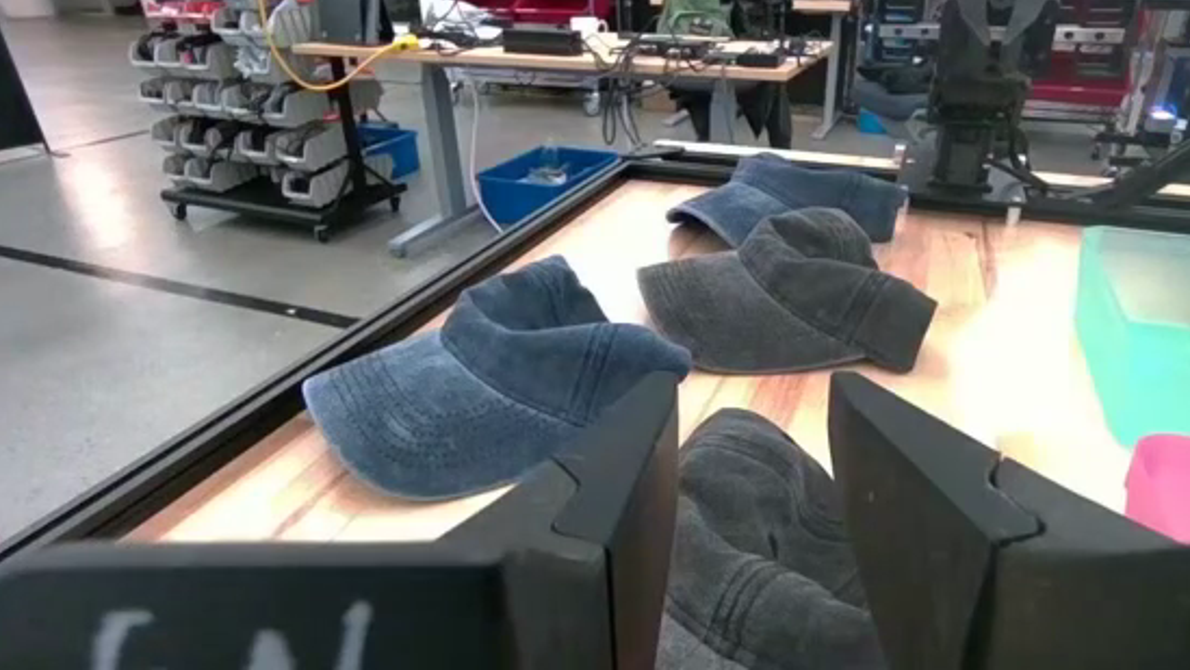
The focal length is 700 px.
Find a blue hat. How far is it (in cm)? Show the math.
Pixel: (770, 189)
Opposite edges: (685, 202), (902, 195)
Size in the image = sqrt((902 - 685)^2 + (202 - 195)^2) = 217 px
Actual size ≈ 20.0 cm
Distance = focal length * actual size / size in the image = 700 * 20.0 / 217 = 64.5 cm
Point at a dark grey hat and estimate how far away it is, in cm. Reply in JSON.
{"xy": [766, 597], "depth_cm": 22.8}
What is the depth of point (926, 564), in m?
0.072
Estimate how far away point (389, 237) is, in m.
3.069
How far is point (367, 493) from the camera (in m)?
0.352
